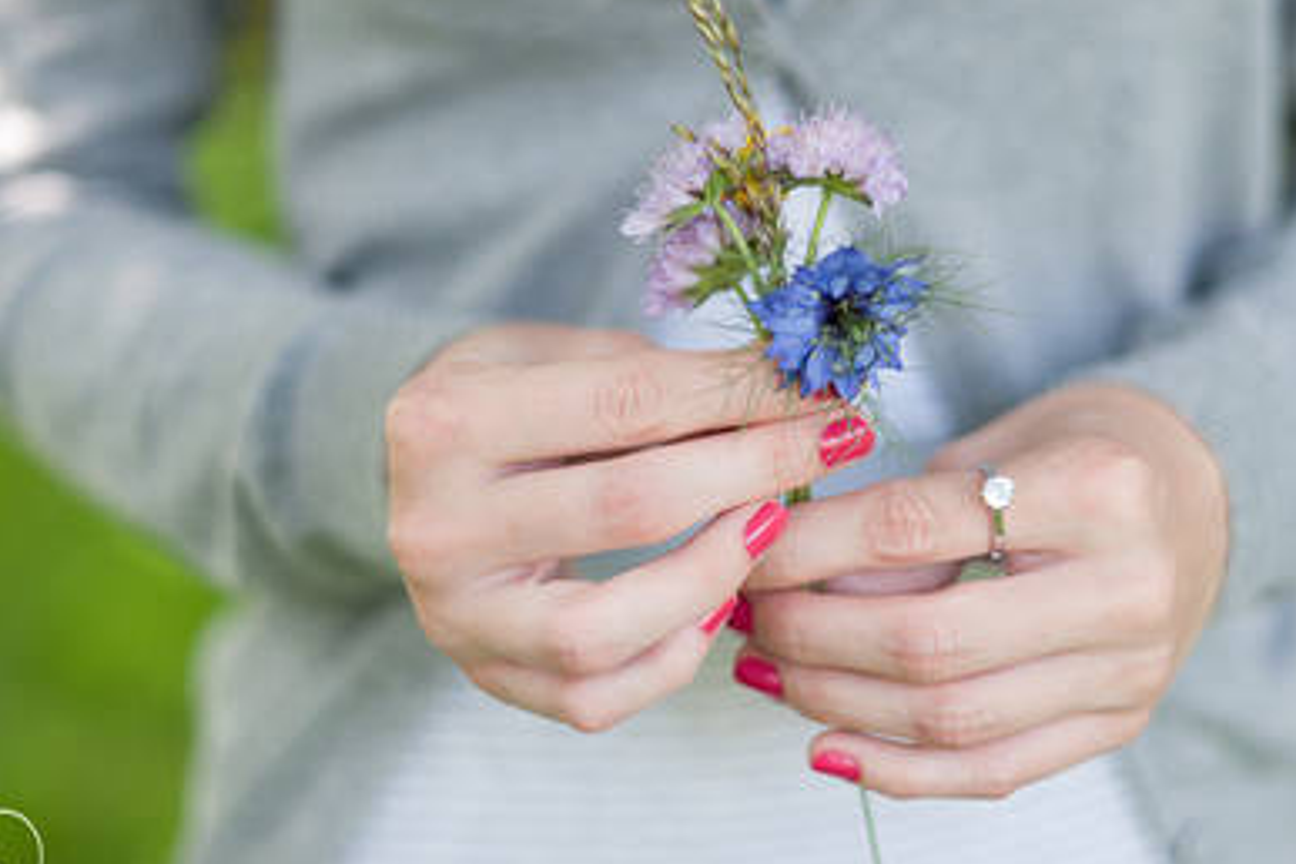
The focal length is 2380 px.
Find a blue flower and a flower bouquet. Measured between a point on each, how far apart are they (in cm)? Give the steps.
Blue flower: at (838, 319), depth: about 42.2 cm
Flower bouquet: at (755, 236), depth: about 43.3 cm
Offset in the image plane: about 2.1 cm
Depth offset = 43.3 - 42.2 = 1.1 cm
Total distance = sqrt(offset in the image plane^2 + depth offset^2) = sqrt(2.1^2 + 1.1^2) = 2.4 cm
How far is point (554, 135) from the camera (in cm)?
53.5
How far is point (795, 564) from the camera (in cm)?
45.0
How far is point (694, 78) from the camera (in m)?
0.523
